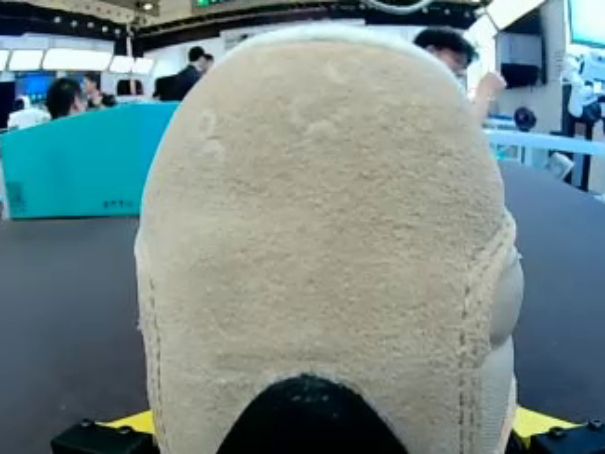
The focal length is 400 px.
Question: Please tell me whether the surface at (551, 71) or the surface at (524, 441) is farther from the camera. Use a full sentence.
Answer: Of the two, the surface at (551, 71) and the surface at (524, 441), the farther is the surface at (551, 71).

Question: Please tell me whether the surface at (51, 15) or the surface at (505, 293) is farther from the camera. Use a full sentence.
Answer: Of the two, the surface at (51, 15) and the surface at (505, 293), the farther is the surface at (51, 15).

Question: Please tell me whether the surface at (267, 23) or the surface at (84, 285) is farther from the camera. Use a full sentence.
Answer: Of the two, the surface at (267, 23) and the surface at (84, 285), the farther is the surface at (267, 23).

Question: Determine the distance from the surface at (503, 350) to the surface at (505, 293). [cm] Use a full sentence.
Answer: Measured point to point, the surface at (503, 350) and the surface at (505, 293) are 1.0 cm apart.

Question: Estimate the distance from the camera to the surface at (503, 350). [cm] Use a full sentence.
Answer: Looking through the camera, the surface at (503, 350) is about 5.7 cm away.

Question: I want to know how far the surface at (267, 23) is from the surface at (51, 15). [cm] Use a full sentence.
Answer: The straight-line distance between the surface at (267, 23) and the surface at (51, 15) is 427.7 cm.

